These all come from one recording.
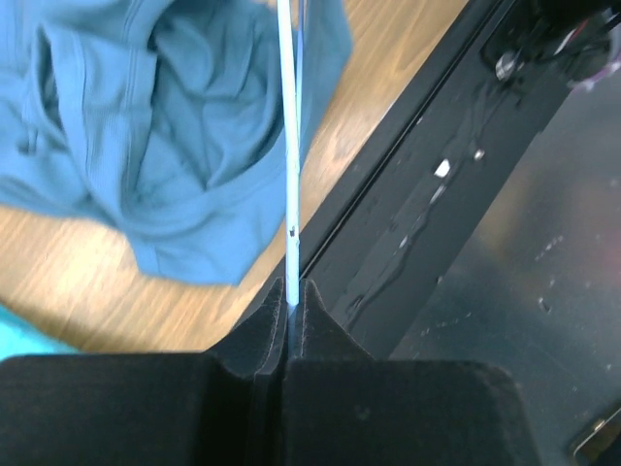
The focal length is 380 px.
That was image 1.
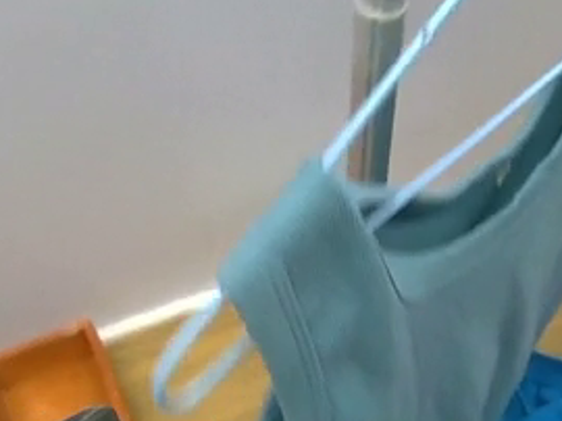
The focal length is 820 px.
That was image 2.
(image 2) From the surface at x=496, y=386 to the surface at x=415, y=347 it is 11.0cm.
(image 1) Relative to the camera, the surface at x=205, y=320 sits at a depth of 34.8cm.
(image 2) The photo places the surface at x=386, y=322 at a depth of 31.1cm.
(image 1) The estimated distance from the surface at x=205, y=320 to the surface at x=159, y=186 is 12.7cm.
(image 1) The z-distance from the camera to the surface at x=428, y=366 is 3.3cm.
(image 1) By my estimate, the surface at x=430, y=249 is 39.9cm from the camera.
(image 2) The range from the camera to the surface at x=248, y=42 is 57.5cm.
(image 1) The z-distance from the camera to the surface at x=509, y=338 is 43.6cm.
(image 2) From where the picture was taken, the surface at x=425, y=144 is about 70.7cm away.
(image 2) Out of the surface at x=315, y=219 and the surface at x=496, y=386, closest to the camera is the surface at x=315, y=219.
